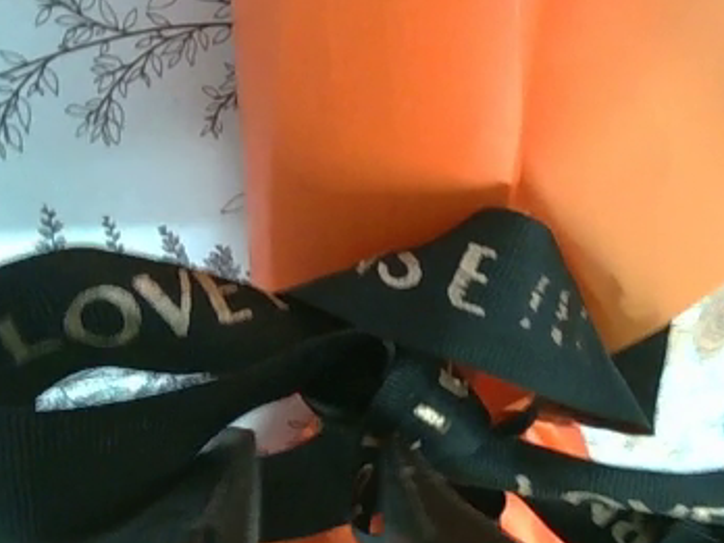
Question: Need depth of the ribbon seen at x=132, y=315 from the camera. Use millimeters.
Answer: 111 millimeters

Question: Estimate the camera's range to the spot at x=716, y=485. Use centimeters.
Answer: 14.5 centimeters

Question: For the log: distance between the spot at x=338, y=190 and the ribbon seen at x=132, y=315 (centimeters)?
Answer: 4.0 centimeters

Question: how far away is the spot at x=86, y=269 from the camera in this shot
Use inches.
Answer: 4.3 inches

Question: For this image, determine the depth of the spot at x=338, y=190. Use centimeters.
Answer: 13.3 centimeters

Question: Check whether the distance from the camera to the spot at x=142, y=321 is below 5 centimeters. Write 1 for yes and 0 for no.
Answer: 0

